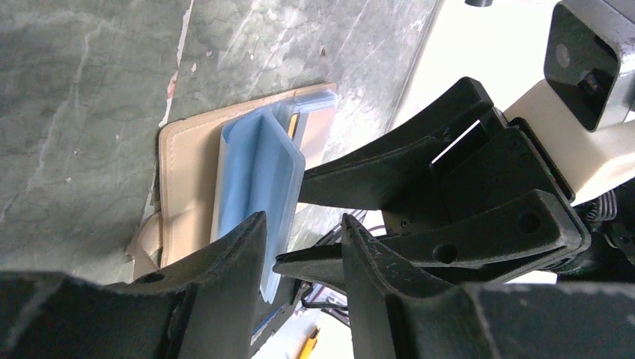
the point at 294,122 compared to the point at 418,51, nearer:
The point at 294,122
range to the point at 128,204:
13 centimeters
distance to the point at 278,203 minus distance to the point at 40,112:
7 centimeters
the point at 547,205 z-depth:
12 centimeters
the point at 505,33 camera range:
52 centimeters
the point at 505,33 to the point at 40,112 dist:
62 centimeters
